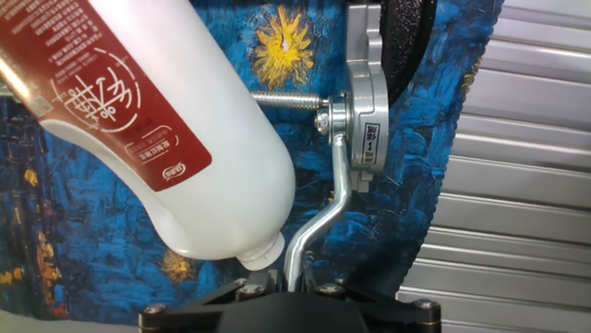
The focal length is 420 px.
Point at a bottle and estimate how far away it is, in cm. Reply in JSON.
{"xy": [117, 72], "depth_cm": 21.0}
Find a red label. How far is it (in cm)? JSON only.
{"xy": [70, 70], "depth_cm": 21.0}
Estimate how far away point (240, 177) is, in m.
0.248
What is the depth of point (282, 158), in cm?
27.1
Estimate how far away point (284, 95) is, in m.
0.316
